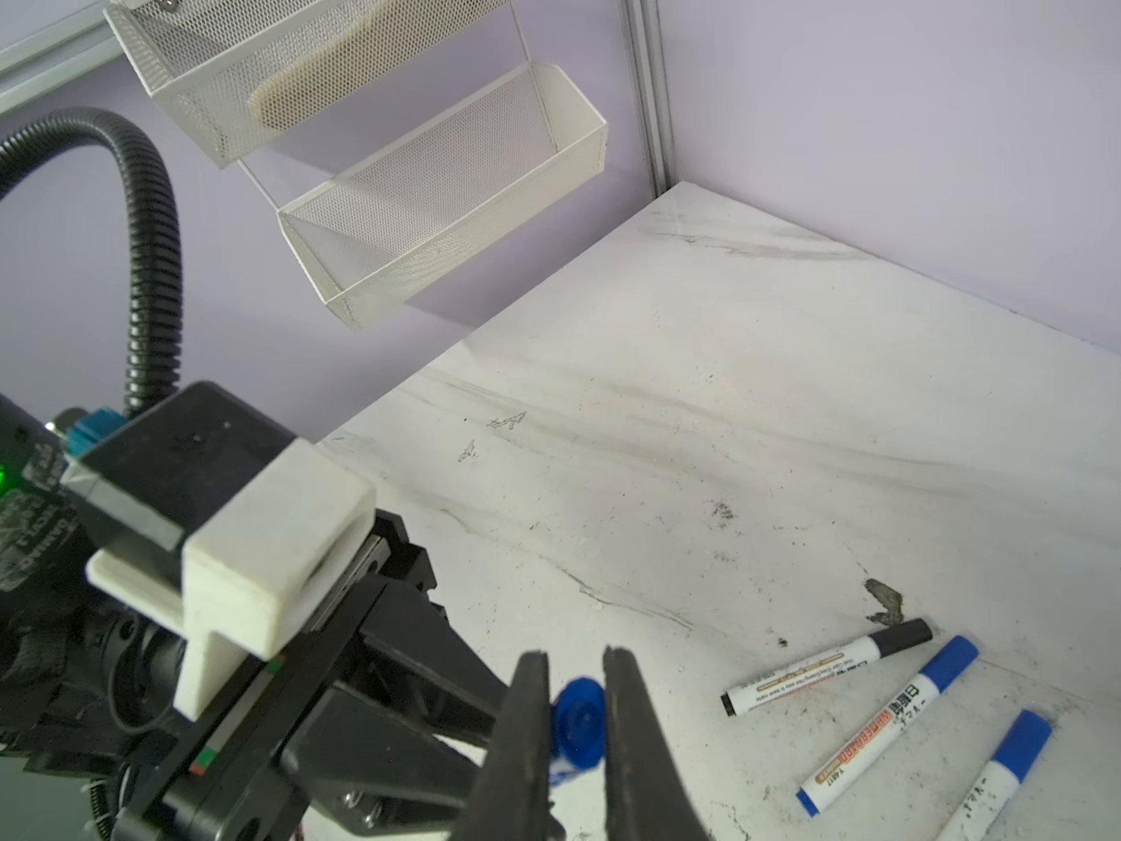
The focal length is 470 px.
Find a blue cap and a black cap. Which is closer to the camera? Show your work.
Blue cap: pixel (1021, 746), depth ≈ 25.7 cm
Black cap: pixel (904, 635), depth ≈ 30.0 cm
Comparison: 25.7 < 30.0
Closer to the camera: blue cap
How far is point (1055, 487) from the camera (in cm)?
32.9
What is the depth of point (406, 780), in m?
0.13
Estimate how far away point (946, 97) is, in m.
0.38
